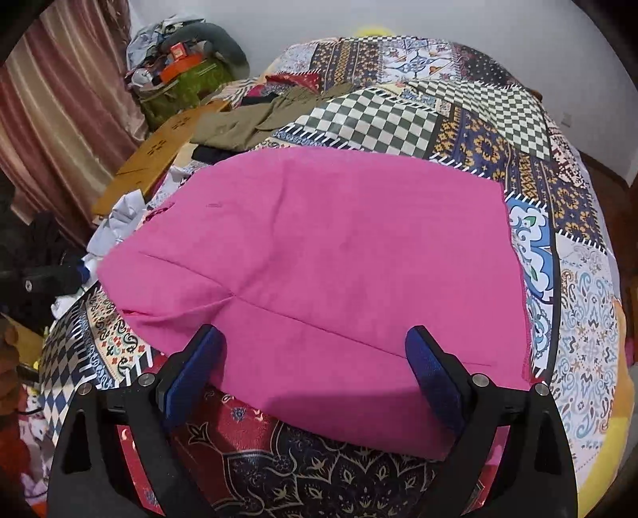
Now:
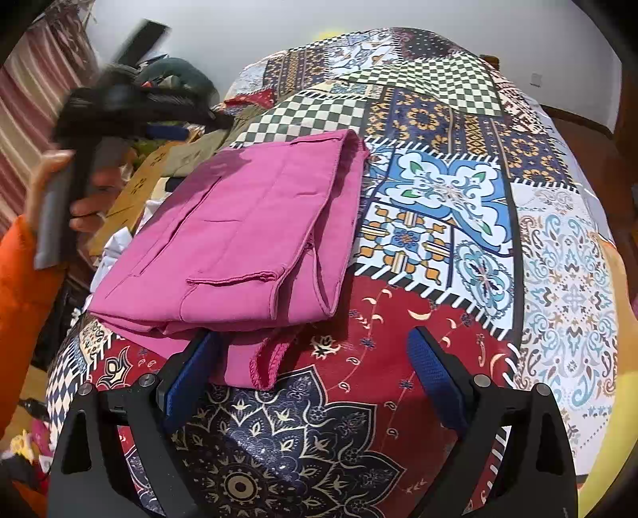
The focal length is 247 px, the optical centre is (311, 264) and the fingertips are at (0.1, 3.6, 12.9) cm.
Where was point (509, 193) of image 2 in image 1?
[554, 243]
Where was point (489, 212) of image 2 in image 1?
[536, 258]
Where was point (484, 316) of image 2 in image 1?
[528, 354]
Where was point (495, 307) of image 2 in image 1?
[536, 348]
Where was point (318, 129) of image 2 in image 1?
[387, 133]
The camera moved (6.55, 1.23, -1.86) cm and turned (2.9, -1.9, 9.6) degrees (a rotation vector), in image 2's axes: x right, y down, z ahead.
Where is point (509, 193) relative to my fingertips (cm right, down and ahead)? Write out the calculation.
Same point in image 1: (554, 243)
Lens distortion: too large to triangulate
Depth: about 18.1 cm
Right of the camera: about 19.9 cm
Down from the camera: about -7.1 cm
From the fingertips = (right, down, depth) - fingertips = (19.9, -7.1, 18.1) - (0.1, 3.6, 12.9) = (19.8, -10.7, 5.2) cm
Between the fingers? no
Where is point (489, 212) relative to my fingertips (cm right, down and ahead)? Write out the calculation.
Same point in image 1: (536, 258)
Lens distortion: too large to triangulate
Depth: about 18.5 cm
Right of the camera: about 16.7 cm
Down from the camera: about -4.9 cm
From the fingertips = (right, down, depth) - fingertips = (16.7, -4.9, 18.5) - (0.1, 3.6, 12.9) = (16.6, -8.5, 5.6) cm
Between the fingers? no
